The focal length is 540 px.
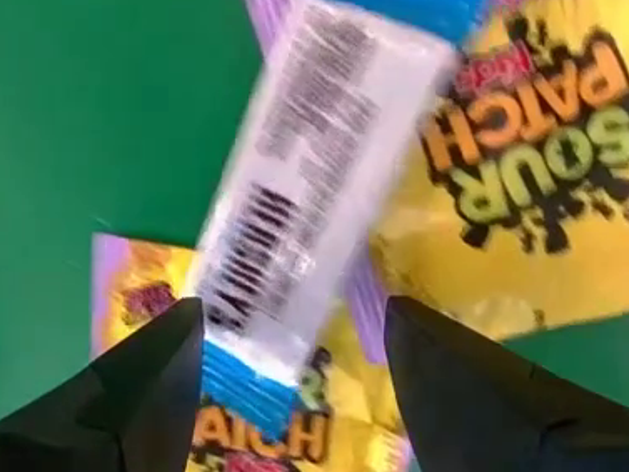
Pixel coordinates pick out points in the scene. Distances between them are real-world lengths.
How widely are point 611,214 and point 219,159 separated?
3.05 inches

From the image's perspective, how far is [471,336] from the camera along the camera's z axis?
0.090 metres

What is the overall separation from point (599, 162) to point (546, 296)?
0.088ft

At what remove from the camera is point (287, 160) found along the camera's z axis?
0.096m

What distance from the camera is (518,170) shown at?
0.105 meters

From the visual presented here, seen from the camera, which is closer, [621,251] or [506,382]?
[506,382]

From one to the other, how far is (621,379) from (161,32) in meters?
0.122

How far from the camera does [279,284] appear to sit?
10.1 cm

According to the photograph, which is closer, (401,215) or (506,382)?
(506,382)

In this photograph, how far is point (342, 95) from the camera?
92 millimetres

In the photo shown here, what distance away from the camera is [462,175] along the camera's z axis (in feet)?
0.347

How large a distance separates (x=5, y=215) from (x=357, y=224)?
0.085 metres

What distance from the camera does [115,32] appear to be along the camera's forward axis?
111 mm

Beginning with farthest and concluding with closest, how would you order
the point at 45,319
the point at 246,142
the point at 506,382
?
the point at 45,319 → the point at 246,142 → the point at 506,382

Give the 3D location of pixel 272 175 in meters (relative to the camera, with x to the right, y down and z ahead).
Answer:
(-0.008, -0.011, 0.097)

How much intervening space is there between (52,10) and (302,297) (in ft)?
0.267

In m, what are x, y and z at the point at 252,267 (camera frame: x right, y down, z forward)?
(-0.012, 0.006, 0.101)

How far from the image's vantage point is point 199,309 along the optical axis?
0.098m

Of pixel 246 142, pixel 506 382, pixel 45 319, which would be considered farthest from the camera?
pixel 45 319

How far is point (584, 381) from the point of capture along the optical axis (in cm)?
12.1

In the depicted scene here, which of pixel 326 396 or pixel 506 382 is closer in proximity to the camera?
pixel 506 382

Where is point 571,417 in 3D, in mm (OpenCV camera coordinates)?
(29, 20, 64)

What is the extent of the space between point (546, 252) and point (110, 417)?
0.281 ft
